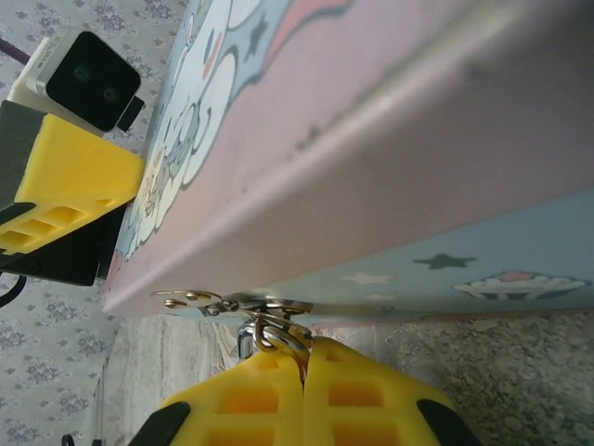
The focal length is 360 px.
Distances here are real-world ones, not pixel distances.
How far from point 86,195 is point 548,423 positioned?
0.143m

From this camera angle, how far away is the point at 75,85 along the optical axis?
7.43 inches

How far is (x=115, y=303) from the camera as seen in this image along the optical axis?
116 millimetres

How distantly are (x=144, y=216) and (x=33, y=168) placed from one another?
0.047m

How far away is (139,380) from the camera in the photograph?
1.271ft

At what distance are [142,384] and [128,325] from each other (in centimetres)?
20.3

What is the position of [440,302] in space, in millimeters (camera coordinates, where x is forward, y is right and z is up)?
(79, 31, -17)

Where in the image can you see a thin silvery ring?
(278,334)

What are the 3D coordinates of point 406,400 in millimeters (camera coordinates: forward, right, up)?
(63, 19, -31)

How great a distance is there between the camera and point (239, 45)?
72mm

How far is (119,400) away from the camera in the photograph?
46.5 cm

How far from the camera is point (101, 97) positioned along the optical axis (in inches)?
7.93

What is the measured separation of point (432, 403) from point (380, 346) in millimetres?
50

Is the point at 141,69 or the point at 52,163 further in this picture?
the point at 141,69

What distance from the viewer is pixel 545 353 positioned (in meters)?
0.073

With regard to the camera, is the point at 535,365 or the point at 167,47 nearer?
the point at 535,365

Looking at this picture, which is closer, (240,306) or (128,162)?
(240,306)

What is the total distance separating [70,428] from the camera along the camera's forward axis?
685mm
